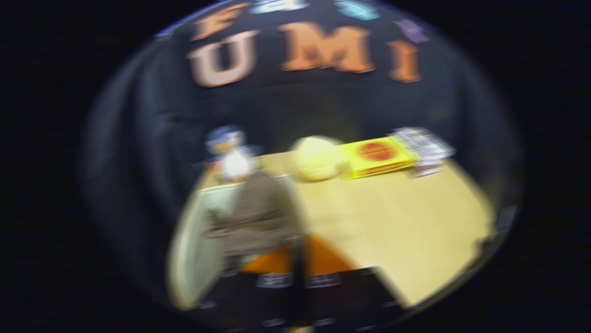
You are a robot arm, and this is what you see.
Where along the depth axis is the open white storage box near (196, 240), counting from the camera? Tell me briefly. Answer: Maybe 0.185 m.
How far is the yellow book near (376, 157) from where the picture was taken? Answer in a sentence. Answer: That's 0.473 m.
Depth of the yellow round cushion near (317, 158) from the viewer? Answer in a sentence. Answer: The yellow round cushion near (317, 158) sits about 0.418 m away.
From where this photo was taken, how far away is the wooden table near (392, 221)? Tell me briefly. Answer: 0.320 m or so.
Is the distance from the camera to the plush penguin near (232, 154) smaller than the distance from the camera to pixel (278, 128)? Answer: Yes
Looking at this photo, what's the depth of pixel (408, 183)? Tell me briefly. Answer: Estimated at 0.425 m.
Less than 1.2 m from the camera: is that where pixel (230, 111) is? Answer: Yes
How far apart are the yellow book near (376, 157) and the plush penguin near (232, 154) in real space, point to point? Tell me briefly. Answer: Looks like 0.477 m.
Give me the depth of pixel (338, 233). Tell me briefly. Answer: 0.320 m.
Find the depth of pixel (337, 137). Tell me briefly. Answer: 0.705 m from the camera.
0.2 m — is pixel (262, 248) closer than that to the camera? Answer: Yes
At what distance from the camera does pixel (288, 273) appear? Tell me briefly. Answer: Roughly 0.074 m.
